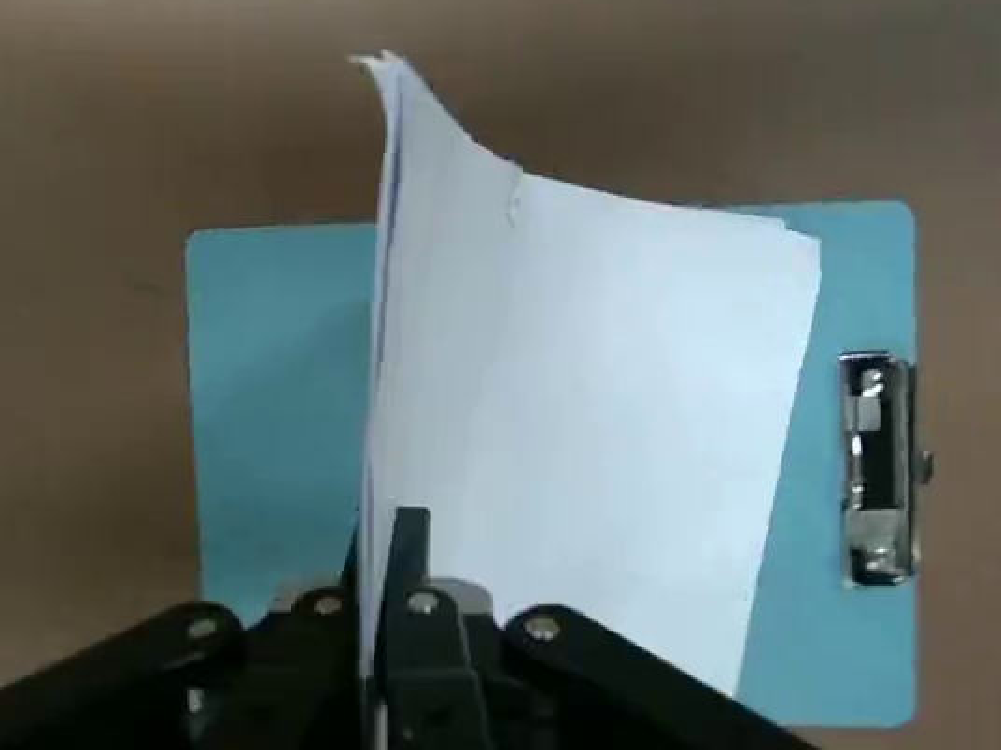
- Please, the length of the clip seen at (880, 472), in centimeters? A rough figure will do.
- It measures roughly 10cm.
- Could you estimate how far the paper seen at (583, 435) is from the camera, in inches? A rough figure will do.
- About 11in from the camera.
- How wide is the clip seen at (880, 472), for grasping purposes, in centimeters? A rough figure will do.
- I'd put it at 3cm.
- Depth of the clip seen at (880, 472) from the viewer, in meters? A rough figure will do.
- I'd say 0.29m.
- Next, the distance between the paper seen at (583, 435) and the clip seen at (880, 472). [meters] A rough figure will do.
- About 0.13m, straight-line.
